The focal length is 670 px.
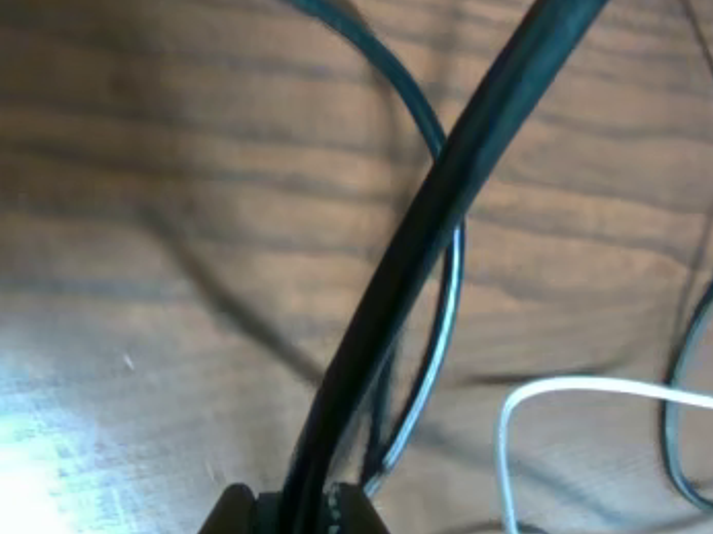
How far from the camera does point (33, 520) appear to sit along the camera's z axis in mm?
132

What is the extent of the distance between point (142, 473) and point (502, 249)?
0.116 m

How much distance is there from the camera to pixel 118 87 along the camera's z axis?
5.07 inches

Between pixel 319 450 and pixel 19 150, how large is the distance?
84mm

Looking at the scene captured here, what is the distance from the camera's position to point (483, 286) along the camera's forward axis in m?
0.197

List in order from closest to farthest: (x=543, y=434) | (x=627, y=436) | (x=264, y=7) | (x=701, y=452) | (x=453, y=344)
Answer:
(x=264, y=7)
(x=453, y=344)
(x=543, y=434)
(x=627, y=436)
(x=701, y=452)

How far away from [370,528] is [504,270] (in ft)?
0.437

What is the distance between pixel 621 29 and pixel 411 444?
0.140 metres

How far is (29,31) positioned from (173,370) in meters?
0.074

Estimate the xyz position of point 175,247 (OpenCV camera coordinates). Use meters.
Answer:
(-0.039, -0.004, 0.141)

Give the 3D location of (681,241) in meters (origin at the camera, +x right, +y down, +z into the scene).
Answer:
(0.116, -0.009, 0.250)

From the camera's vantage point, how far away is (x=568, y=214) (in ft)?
0.697

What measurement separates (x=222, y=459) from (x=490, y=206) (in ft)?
0.328

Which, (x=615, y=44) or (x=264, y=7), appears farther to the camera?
(x=615, y=44)

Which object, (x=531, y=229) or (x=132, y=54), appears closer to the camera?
(x=132, y=54)

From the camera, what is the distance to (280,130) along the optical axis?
0.495 ft

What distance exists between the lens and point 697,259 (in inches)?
10.17

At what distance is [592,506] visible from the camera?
248 millimetres

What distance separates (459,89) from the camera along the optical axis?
17.9 cm

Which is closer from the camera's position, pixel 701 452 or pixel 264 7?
pixel 264 7

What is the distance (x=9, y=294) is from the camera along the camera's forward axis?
0.123m

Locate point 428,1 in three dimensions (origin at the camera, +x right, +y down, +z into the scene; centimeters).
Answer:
(1.7, -6.6, 16.8)

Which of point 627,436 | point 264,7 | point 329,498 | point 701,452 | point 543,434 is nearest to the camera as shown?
point 329,498
